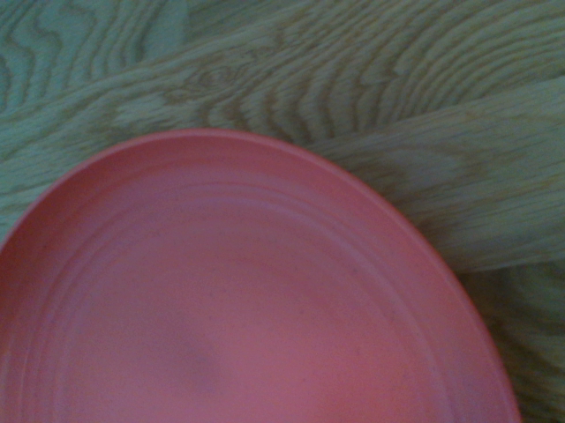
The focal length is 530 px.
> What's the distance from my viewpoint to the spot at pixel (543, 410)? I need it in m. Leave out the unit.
0.158
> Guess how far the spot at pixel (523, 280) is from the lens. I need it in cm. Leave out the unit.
16.4
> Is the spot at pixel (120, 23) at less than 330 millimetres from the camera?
Yep
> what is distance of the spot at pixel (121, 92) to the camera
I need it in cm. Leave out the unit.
23.3
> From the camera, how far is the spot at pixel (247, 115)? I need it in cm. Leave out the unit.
20.7
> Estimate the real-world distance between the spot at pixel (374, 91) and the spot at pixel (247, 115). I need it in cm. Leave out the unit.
5.0
